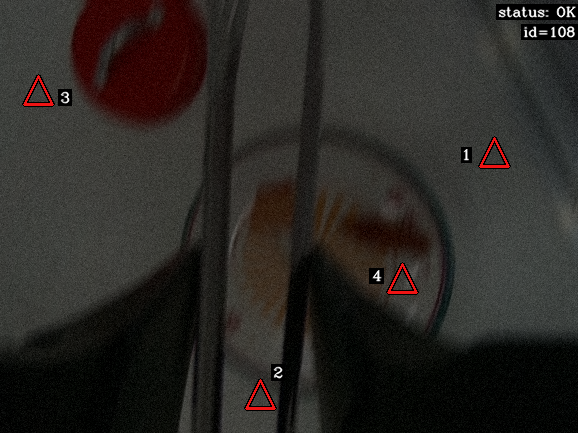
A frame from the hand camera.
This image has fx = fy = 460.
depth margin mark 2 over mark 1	6.3 cm.
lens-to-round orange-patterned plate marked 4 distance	33.9 cm.
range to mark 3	37.8 cm.
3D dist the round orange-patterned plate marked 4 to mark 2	15.7 cm.
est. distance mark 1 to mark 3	36.8 cm.
